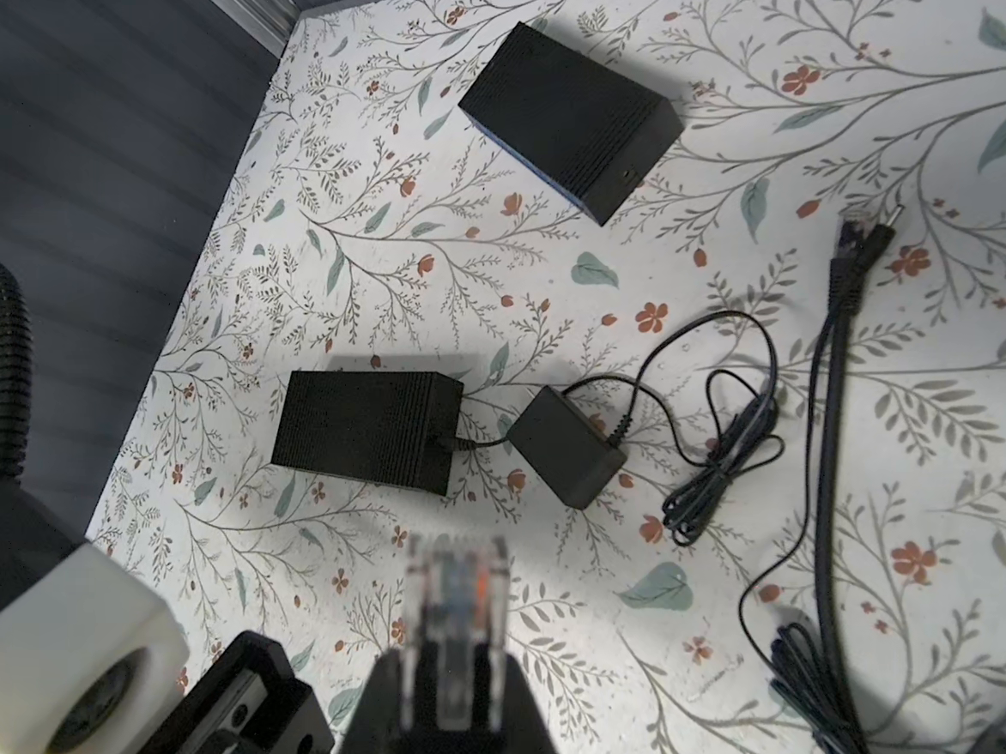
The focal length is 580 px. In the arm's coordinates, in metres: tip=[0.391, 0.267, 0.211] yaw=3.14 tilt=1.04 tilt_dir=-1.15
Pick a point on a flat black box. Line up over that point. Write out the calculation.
Flat black box: pixel (570, 112)
Going straight down, the gripper lands at: (718, 658)
Error right in the image: about -0.020 m
Error up in the image: about 0.271 m
Image right, in the arm's axes = (cos(yaw), sin(yaw)) = (cos(3.14), sin(3.14)) = (-1.000, 0.002)
Image up, in the arm's axes = (-sin(yaw), cos(yaw)) = (-0.002, -1.000)
Move = error right * image right + error up * image up = -0.020 * (-1.000, 0.002) + 0.271 * (-0.002, -1.000) = (0.019, -0.271) m
Goal = tip + move = (0.391, 0.267) + (0.019, -0.271) = (0.410, -0.004) m
Length of the move = sqrt(0.019^2 + (-0.271)^2) = 0.272 m
Lined up before moving (within 0.02 m)? 0.272 >= 0.02, so no
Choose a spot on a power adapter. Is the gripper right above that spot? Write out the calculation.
Power adapter: pixel (566, 447)
Going straight down, the gripper lands at: (718, 658)
Error right in the image: about -0.048 m
Error up in the image: about 0.088 m
Image right, in the arm's axes = (cos(yaw), sin(yaw)) = (cos(3.14), sin(3.14)) = (-1.000, 0.002)
Image up, in the arm's axes = (-sin(yaw), cos(yaw)) = (-0.002, -1.000)
Move = error right * image right + error up * image up = -0.048 * (-1.000, 0.002) + 0.088 * (-0.002, -1.000) = (0.048, -0.088) m
Goal = tip + move = (0.391, 0.267) + (0.048, -0.088) = (0.439, 0.179) m
Length of the move = sqrt(0.048^2 + (-0.088)^2) = 0.100 m
Lined up (within 0.02 m)? 0.100 >= 0.02, so no
